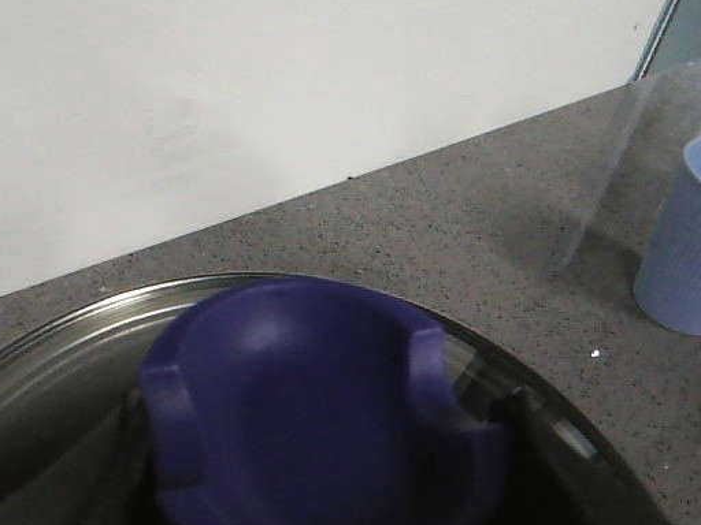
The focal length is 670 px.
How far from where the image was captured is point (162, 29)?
1.096 ft

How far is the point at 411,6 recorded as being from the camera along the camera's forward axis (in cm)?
43.3

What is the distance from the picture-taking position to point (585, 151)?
57.5 cm

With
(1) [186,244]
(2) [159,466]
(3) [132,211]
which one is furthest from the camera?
(1) [186,244]

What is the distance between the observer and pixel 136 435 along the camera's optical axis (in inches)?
3.75

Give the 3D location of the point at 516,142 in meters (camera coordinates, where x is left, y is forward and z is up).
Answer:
(-0.139, 0.571, 0.101)

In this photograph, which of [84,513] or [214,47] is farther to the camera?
[214,47]

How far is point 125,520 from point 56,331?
0.318ft

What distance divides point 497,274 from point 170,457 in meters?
0.372

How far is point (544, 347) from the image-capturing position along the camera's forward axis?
408 millimetres

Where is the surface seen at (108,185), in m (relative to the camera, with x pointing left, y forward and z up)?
(0.134, 0.371, 0.043)

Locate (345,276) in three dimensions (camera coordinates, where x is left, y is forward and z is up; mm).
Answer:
(3, 425, -9)

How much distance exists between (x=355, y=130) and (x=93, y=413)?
0.338m

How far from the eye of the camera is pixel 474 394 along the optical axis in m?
0.181

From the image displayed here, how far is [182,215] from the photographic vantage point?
16.51 inches

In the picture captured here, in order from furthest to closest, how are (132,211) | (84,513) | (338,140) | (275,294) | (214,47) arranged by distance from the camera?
(338,140)
(132,211)
(214,47)
(275,294)
(84,513)

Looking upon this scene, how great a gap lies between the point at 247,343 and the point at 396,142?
0.411 m

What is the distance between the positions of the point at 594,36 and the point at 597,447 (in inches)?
20.18

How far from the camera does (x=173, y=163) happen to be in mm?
390

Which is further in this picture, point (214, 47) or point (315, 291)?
point (214, 47)

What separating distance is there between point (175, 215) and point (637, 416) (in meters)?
0.291

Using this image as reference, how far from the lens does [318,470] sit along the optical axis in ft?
0.371
